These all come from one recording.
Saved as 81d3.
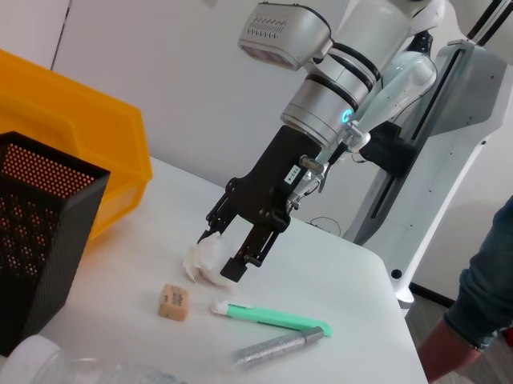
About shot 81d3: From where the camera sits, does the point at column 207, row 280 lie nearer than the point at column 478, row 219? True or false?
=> True.
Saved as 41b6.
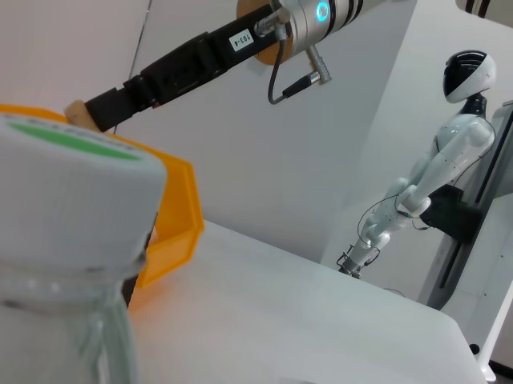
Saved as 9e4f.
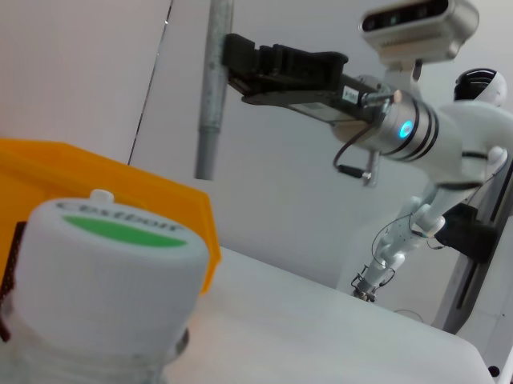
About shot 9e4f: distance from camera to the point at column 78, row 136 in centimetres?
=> 67.0 centimeters.
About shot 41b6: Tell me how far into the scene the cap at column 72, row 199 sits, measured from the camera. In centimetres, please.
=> 7.1 centimeters.
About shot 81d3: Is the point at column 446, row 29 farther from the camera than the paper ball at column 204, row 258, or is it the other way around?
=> The point at column 446, row 29.
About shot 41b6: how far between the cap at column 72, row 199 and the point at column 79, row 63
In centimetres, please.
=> 65.4 centimeters.
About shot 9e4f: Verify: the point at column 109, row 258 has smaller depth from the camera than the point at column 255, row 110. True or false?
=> True.
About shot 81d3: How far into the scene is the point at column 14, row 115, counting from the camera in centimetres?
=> 37.2 centimeters.
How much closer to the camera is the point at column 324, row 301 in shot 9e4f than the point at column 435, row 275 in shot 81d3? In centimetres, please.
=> 226.4 centimeters.
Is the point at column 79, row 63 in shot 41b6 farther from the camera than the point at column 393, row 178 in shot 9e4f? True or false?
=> False.
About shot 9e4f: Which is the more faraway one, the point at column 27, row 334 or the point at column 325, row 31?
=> The point at column 325, row 31.
